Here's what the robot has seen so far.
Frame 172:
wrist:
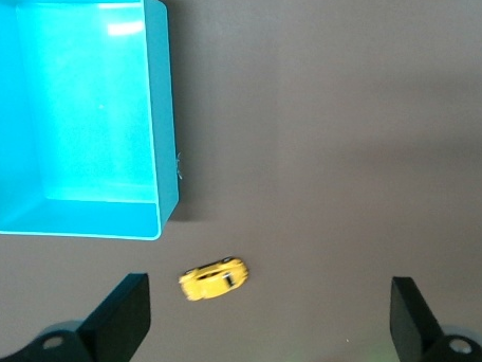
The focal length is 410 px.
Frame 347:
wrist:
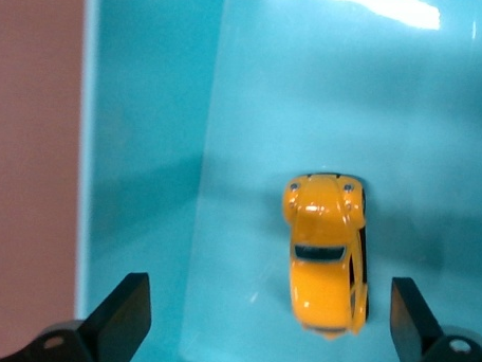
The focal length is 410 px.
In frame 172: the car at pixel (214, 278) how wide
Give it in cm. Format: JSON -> {"estimate_cm": 5.4}
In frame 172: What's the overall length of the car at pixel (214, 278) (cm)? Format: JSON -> {"estimate_cm": 11.1}
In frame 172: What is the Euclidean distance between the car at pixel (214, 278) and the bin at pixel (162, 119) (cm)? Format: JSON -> {"estimate_cm": 27.2}
